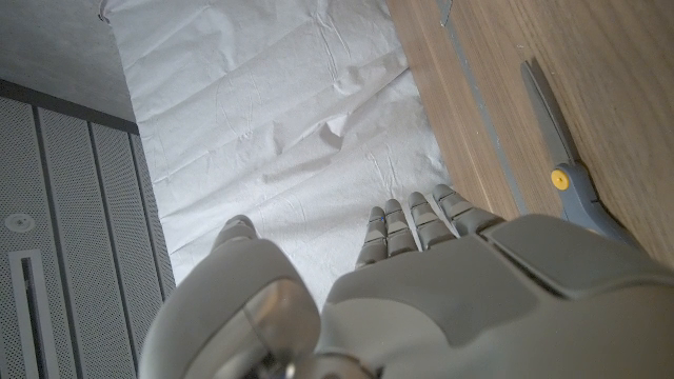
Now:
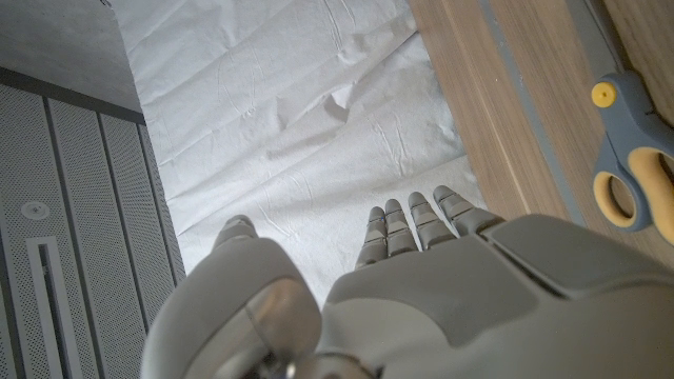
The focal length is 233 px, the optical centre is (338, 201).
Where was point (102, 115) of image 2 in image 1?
[93, 124]
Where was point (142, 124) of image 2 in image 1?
[134, 135]
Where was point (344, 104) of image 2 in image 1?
[339, 132]
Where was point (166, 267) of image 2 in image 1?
[154, 280]
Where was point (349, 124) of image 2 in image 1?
[343, 152]
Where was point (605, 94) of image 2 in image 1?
[560, 179]
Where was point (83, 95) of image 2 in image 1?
[74, 104]
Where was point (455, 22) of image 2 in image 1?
[442, 74]
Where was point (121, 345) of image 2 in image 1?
[105, 362]
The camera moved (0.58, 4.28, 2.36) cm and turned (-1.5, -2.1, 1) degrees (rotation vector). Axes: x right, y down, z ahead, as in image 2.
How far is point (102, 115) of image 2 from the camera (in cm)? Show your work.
Match in image 1: (93, 124)
Lens distortion: small, but non-square pixels can throw off triangulation
Depth by eye ≈ 128.3 cm
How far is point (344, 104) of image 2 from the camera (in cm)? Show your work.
Match in image 1: (339, 132)
Lens distortion: small, but non-square pixels can throw off triangulation
Depth by eye ≈ 61.0 cm
